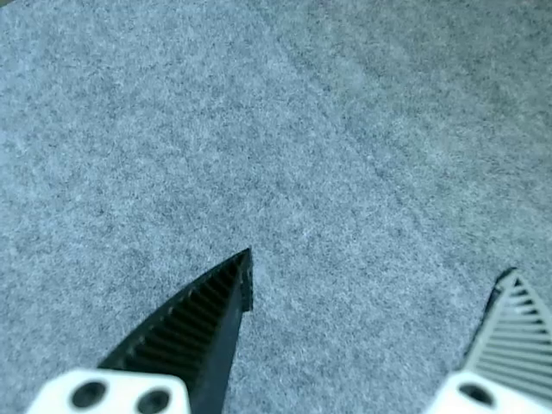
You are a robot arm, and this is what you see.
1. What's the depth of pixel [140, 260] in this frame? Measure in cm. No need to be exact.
Maybe 20 centimeters.
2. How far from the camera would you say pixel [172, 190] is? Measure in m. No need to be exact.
0.21 meters, roughly.
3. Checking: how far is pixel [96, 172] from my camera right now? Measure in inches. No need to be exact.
Its depth is about 8 inches.
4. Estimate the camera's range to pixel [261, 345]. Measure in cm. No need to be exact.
18 centimeters or so.
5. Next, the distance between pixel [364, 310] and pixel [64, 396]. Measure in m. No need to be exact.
I get 0.15 meters.
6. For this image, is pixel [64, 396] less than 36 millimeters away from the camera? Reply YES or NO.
NO
